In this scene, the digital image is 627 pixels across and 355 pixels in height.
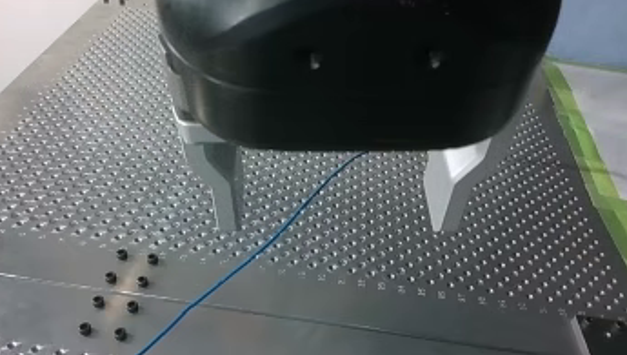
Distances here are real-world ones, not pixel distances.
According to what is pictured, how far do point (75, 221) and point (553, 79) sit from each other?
82.1 centimetres

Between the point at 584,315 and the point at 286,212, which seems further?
the point at 286,212

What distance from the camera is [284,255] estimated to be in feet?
1.842

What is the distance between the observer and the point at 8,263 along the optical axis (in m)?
0.506

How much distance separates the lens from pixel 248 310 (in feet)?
1.637

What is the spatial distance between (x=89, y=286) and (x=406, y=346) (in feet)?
0.957

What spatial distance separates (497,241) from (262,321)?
28.8 cm

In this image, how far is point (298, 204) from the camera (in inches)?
24.77

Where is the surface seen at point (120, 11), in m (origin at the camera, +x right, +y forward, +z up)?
(-0.347, 0.999, 0.298)

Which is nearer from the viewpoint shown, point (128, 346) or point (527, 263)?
point (128, 346)

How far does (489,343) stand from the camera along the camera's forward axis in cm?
50.7

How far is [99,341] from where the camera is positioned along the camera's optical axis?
0.452 metres

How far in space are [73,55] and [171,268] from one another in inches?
18.90

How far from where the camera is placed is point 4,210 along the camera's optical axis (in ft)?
1.842

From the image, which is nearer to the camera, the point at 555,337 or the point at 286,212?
the point at 555,337

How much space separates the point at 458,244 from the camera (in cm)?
61.0

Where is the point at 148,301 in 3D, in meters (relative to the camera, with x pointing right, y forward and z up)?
(-0.150, 0.491, -0.112)
